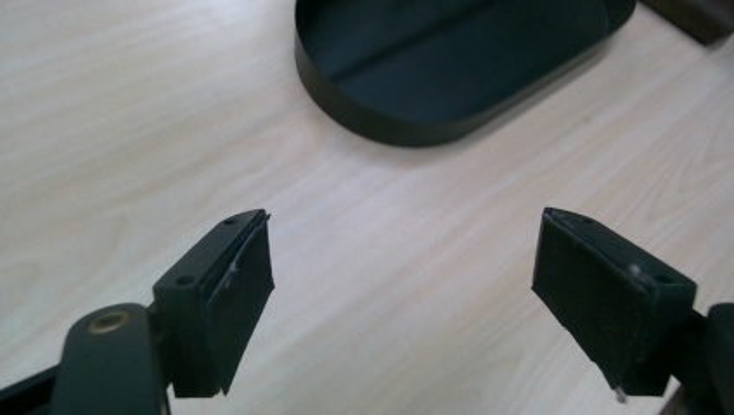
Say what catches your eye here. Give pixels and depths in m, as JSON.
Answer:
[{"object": "tray", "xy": [450, 71], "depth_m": 0.272}]

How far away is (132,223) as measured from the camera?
0.638 feet

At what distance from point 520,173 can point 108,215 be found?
0.800ft

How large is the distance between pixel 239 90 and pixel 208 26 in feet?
0.186

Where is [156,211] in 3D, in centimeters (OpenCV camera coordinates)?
(-11.2, 0.2, 19.9)

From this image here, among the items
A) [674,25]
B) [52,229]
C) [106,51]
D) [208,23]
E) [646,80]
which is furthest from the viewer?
[674,25]

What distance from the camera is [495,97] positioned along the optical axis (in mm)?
271

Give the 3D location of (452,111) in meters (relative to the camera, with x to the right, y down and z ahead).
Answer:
(0.059, -0.067, 0.260)

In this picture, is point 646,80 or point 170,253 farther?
point 646,80

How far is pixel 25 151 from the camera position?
0.199 metres

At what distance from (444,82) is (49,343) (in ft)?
0.881

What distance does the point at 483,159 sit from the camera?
0.814 ft

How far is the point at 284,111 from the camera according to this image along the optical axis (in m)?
0.236

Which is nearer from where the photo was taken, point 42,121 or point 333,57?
point 42,121

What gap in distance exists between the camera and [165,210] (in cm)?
20.0

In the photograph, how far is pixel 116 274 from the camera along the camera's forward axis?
7.26 inches

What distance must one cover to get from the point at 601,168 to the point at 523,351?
14.5cm

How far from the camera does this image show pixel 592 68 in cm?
30.0
